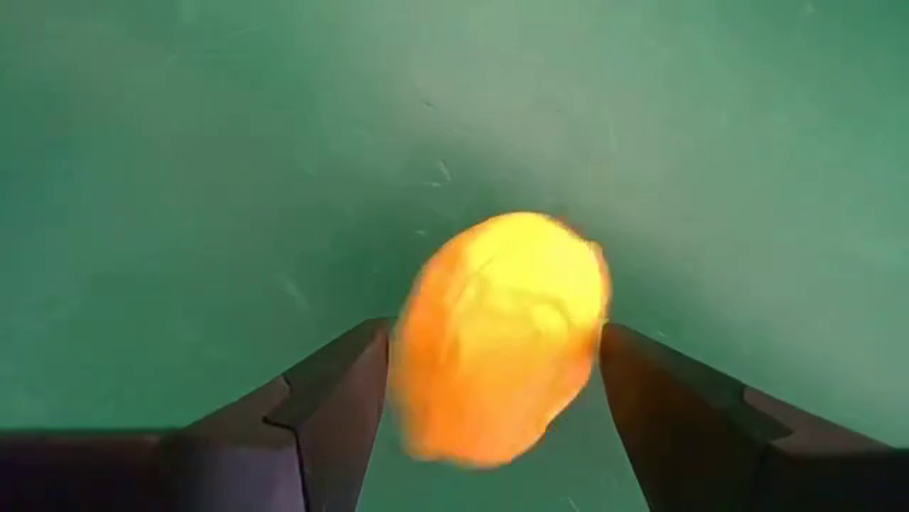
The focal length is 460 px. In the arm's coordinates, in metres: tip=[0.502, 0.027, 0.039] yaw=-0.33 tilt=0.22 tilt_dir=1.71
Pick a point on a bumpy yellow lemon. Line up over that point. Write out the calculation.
Bumpy yellow lemon: pixel (503, 315)
Where the gripper would land: (501, 337)
Error right in the image ≈ 0.000 m
Error up in the image ≈ 0.005 m
Image right, in the arm's axes = (cos(yaw), sin(yaw)) = (cos(-0.33), sin(-0.33)) = (0.946, -0.324)
Image up, in the arm's axes = (-sin(yaw), cos(yaw)) = (0.324, 0.946)
Move = error right * image right + error up * image up = 0.000 * (0.946, -0.324) + 0.005 * (0.324, 0.946) = (0.002, 0.005) m
Target = tip + move = (0.502, 0.027) + (0.002, 0.005) = (0.504, 0.032) m
Length of the move = sqrt(0.002^2 + 0.005^2) = 0.005 m
Lined up before the move (within 0.02 m)? 0.005 < 0.02, so yes
